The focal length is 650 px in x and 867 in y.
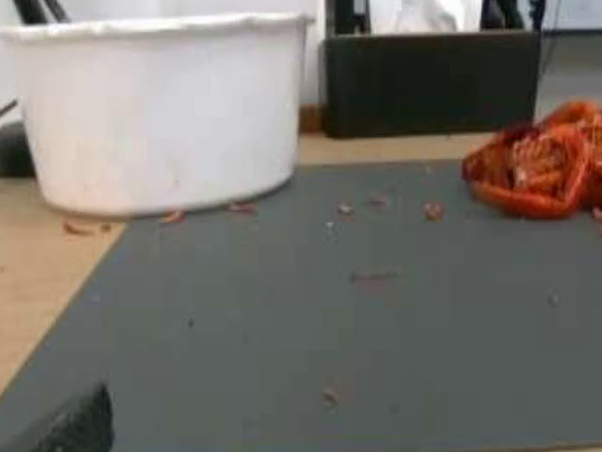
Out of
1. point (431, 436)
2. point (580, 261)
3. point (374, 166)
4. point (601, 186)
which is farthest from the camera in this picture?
point (374, 166)

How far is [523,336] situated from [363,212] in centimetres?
17.8

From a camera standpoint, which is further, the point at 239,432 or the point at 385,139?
the point at 385,139

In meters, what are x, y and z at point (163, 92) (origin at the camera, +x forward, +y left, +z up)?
(0.394, 0.081, 0.058)

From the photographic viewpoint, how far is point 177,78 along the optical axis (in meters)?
0.39

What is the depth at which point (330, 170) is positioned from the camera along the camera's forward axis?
537 millimetres

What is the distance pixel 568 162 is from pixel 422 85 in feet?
0.96

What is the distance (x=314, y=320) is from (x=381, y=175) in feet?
0.82

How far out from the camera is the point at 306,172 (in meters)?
0.53

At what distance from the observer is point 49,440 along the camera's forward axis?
97mm

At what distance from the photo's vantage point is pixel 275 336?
26.1cm

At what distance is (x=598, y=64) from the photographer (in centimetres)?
274.5

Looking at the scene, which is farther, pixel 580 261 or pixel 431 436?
pixel 580 261

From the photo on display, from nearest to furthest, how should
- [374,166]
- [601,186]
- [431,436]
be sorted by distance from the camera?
[431,436] < [601,186] < [374,166]

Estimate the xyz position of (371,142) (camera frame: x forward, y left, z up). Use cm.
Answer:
(66.5, -7.3, 6.2)

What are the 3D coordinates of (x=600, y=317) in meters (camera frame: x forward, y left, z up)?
(0.260, -0.123, -0.028)

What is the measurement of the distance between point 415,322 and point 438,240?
101 mm

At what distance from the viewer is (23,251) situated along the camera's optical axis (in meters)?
0.39

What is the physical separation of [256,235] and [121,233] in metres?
0.09

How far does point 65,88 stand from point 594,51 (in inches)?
108.04

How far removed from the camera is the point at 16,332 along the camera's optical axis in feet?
0.92

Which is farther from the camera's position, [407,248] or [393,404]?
[407,248]

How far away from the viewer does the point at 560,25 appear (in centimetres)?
255.8
